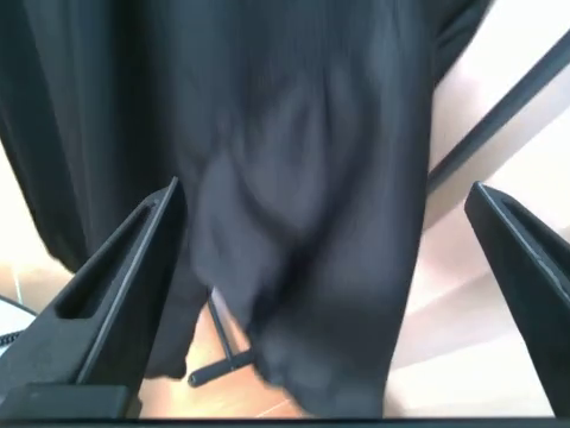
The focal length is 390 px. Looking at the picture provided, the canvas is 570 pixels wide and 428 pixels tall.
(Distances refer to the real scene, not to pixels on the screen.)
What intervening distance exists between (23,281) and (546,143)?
1.17 metres

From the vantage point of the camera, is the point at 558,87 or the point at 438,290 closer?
the point at 558,87

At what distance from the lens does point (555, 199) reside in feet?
1.83

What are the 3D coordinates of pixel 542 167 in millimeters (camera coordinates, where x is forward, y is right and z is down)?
(542, 377, -69)

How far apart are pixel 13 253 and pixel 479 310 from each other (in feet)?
3.69

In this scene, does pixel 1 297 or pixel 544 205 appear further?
pixel 1 297

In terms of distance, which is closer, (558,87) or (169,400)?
(558,87)

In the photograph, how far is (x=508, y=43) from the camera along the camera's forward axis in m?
0.56

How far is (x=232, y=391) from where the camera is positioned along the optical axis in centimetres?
103.9

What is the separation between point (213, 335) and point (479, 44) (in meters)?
0.95

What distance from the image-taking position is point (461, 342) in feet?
2.49

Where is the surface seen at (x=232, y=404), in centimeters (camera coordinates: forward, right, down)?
(102.5, -14.0, 51.0)

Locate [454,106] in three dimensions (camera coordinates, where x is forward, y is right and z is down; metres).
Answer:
(0.662, 0.299, -0.190)

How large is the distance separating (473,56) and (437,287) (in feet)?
1.55

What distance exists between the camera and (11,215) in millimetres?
1058

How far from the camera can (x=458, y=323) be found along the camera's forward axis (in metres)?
0.77

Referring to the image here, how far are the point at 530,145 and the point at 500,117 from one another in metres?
0.26

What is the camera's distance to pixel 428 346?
850 mm

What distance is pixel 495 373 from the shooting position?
0.71 m

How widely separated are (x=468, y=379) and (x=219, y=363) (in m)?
0.63

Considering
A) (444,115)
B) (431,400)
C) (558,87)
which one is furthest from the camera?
(431,400)

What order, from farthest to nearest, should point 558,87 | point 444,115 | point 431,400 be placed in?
1. point 431,400
2. point 444,115
3. point 558,87

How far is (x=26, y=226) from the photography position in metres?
1.06
